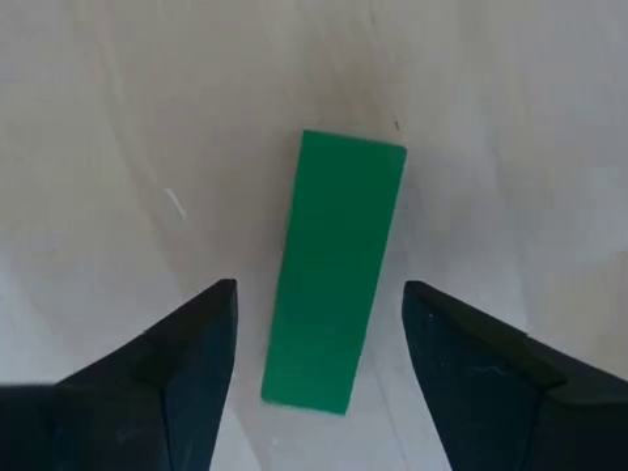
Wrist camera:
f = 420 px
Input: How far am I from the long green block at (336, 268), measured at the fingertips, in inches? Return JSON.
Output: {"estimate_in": 0.4}
